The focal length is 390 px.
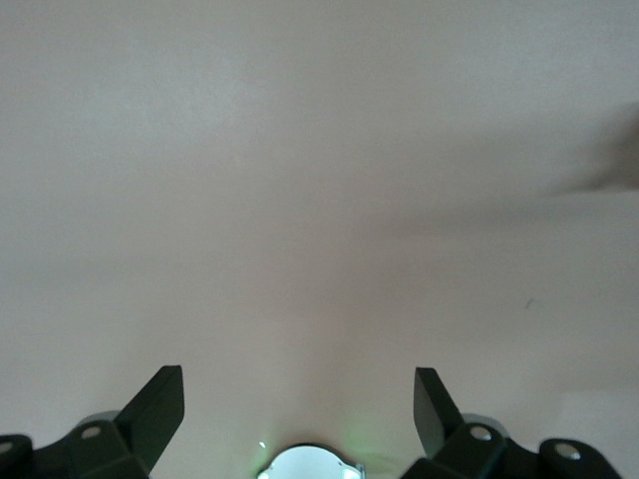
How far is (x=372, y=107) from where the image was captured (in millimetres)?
533

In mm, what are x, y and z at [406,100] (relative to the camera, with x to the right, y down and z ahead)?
(118, -187, 529)

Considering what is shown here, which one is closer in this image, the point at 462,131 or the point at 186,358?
the point at 462,131

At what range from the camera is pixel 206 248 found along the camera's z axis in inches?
23.68

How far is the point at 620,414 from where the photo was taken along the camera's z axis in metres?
0.665

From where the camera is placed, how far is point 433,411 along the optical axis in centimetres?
11.9

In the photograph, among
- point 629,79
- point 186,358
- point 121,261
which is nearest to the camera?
point 629,79

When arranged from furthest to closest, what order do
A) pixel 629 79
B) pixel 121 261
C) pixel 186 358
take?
pixel 186 358, pixel 121 261, pixel 629 79

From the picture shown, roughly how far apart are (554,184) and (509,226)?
0.272 ft

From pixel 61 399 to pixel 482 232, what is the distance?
0.771 meters

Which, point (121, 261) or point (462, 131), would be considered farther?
point (121, 261)

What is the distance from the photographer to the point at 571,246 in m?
0.580

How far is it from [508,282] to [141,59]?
0.618 metres

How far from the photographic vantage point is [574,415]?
66.9 cm

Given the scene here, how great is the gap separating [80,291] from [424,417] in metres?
0.650

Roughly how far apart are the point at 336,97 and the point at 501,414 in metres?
0.595

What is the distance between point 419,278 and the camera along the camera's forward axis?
60.5cm

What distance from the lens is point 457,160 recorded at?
21.65 inches

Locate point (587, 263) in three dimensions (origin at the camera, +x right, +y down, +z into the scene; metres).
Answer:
(0.408, 0.037, 0.588)

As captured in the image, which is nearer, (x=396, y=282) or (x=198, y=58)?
(x=198, y=58)

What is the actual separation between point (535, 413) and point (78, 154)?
845 millimetres

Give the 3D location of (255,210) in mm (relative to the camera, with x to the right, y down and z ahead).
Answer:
(-94, -43, 581)

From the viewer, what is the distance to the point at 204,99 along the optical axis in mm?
537
